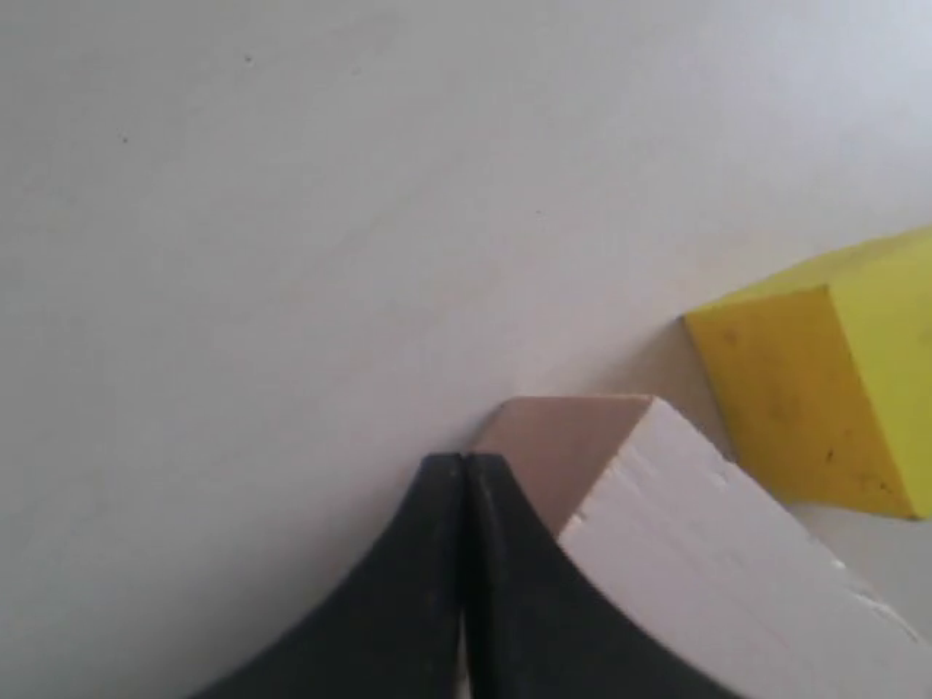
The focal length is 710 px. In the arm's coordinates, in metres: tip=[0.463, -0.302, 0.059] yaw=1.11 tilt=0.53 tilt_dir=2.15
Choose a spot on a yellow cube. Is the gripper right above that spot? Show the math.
Yellow cube: at (817, 356)
Going straight down, the gripper lands at: (386, 458)
Offset right in the image ≈ 0.099 m
Offset up in the image ≈ 0.028 m
Image right, in the arm's axes = (cos(yaw), sin(yaw)) = (cos(1.11), sin(1.11)) = (0.445, 0.896)
Image up, in the arm's axes = (-sin(yaw), cos(yaw)) = (-0.896, 0.445)
Move = offset right × image right + offset up × image up = 0.099 × (0.445, 0.896) + 0.028 × (-0.896, 0.445) = (0.019, 0.101) m
New position = tip + move = (0.463, -0.302) + (0.019, 0.101) = (0.482, -0.201) m
Length of the move = √(0.019² + 0.101²) = 0.103 m
Lined up (within 0.02 m)? 0.103 ≥ 0.02, so no
